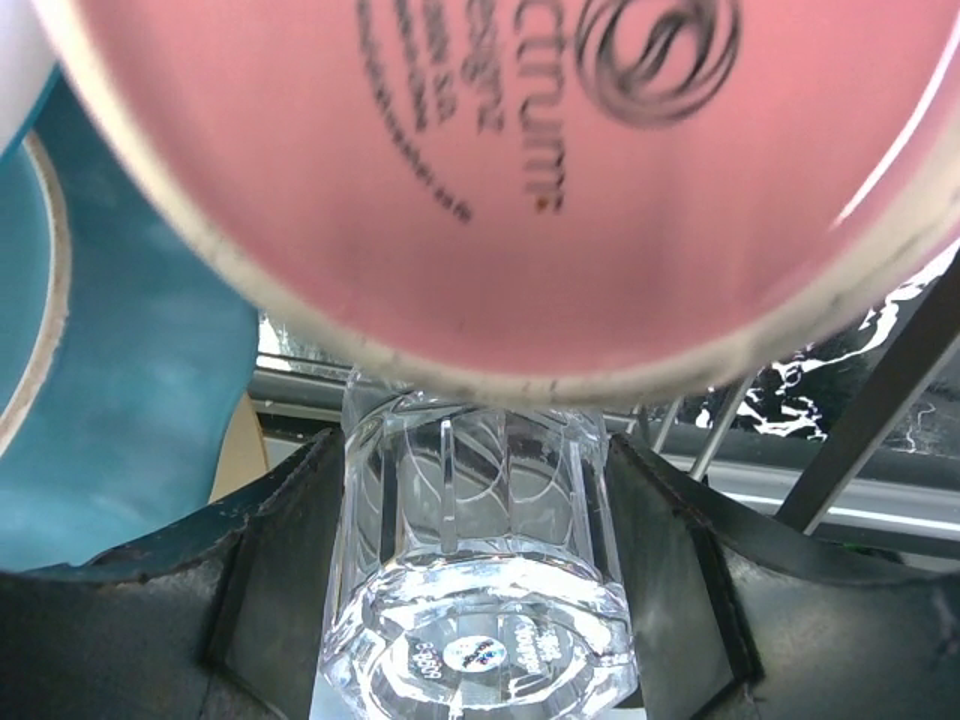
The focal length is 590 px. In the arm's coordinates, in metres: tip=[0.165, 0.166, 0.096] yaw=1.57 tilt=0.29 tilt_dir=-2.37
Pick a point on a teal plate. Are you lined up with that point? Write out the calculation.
Teal plate: pixel (111, 456)
Going straight down, the gripper lands at: (479, 442)
Offset right in the picture ≈ -0.074 m
Offset up in the picture ≈ 0.016 m (measured parallel to the ground, though from here the point appears below the landing spot)
Picture right, in the arm's axes = (cos(yaw), sin(yaw)) = (cos(1.57), sin(1.57)) = (0.001, 1.000)
Picture up, in the arm's axes = (-sin(yaw), cos(yaw)) = (-1.000, 0.001)
Move = offset right * picture right + offset up * picture up = -0.074 * (0.001, 1.000) + 0.016 * (-1.000, 0.001) = (-0.016, -0.074) m
Goal = tip + move = (0.165, 0.166) + (-0.016, -0.074) = (0.149, 0.092) m
Distance to move = sqrt((-0.016)^2 + (-0.074)^2) = 0.076 m
Lined up (within 0.02 m)? 0.076 >= 0.02, so no
